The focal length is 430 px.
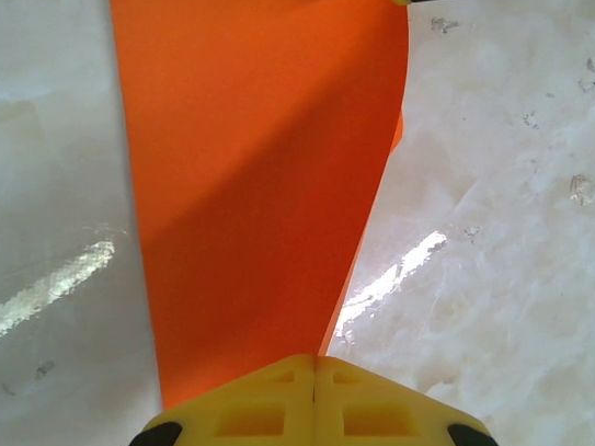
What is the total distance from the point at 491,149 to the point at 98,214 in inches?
5.77

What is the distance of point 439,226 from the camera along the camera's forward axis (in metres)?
0.165

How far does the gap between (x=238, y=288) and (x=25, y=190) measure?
0.068 metres

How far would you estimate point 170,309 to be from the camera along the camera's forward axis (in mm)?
135

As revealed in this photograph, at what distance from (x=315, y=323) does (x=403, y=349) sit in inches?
1.48

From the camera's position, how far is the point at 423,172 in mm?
162

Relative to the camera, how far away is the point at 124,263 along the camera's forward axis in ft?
0.431

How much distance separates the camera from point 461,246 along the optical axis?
6.61 inches

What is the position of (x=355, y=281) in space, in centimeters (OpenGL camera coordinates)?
(2.1, -2.1, -15.5)

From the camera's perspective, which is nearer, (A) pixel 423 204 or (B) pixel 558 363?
(A) pixel 423 204

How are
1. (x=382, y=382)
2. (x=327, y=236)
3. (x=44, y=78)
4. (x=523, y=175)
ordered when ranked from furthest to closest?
(x=523, y=175) > (x=327, y=236) > (x=44, y=78) > (x=382, y=382)

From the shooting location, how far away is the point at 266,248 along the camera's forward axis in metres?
0.144

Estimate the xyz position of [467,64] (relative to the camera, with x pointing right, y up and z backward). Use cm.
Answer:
(6.7, 6.3, -16.7)

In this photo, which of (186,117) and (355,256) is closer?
(186,117)

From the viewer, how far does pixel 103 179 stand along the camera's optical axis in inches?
5.08

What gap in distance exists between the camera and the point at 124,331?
13.2cm

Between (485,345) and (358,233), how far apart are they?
0.073m

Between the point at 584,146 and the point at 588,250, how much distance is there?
0.047 meters

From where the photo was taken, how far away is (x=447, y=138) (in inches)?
6.50

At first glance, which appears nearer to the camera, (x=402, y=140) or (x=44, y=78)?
(x=44, y=78)

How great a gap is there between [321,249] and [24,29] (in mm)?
110

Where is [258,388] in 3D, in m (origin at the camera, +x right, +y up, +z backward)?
(-0.007, -0.029, -0.075)

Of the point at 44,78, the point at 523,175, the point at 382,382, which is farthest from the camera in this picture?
the point at 523,175
